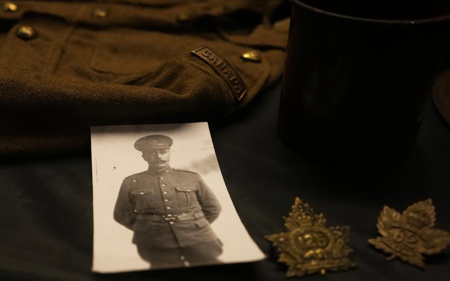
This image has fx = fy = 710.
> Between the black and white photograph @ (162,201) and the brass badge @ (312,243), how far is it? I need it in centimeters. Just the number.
9.0
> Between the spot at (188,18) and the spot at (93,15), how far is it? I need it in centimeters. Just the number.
7.6
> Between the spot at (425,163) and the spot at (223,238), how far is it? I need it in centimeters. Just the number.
16.2
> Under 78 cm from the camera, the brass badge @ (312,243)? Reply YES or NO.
YES.
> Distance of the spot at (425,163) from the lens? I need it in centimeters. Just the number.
47.3
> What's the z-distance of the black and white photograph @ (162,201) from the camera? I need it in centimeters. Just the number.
41.2
